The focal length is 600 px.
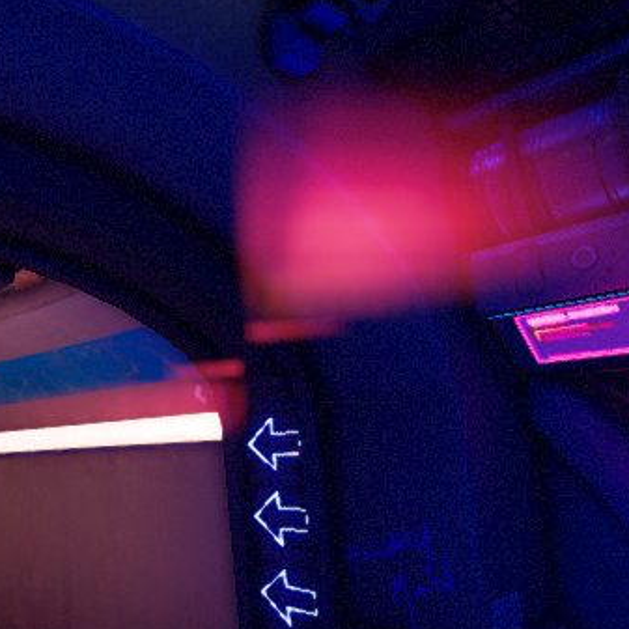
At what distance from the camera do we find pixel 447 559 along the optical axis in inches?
352

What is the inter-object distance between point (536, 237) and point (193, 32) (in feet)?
18.1

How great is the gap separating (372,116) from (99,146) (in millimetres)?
3674

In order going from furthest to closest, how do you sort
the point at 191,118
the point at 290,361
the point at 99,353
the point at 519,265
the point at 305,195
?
the point at 99,353, the point at 290,361, the point at 519,265, the point at 305,195, the point at 191,118

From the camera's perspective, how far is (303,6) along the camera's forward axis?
6675 mm

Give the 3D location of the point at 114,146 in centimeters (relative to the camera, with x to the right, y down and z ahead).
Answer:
(-257, -213, 751)

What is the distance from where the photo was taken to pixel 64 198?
7.47 metres

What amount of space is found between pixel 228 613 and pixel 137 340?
20.8 feet

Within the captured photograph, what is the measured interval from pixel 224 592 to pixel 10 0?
11.7m

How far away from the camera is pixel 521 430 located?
1037 centimetres

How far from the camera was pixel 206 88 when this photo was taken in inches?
255

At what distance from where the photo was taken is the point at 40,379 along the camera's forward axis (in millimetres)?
15593

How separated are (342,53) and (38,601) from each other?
1680 centimetres

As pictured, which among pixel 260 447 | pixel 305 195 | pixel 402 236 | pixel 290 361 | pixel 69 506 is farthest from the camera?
pixel 69 506

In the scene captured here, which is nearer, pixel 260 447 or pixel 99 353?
pixel 260 447

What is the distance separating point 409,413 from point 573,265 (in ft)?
10.2

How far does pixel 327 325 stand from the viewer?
9866 millimetres

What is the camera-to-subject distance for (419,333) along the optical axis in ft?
29.5

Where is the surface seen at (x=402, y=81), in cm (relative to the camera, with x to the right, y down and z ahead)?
(113, -316, 859)

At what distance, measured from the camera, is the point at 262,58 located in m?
6.92

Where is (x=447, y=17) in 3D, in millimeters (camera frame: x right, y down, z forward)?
(1477, -3413, 7409)

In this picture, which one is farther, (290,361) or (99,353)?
(99,353)

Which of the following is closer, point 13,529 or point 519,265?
point 519,265
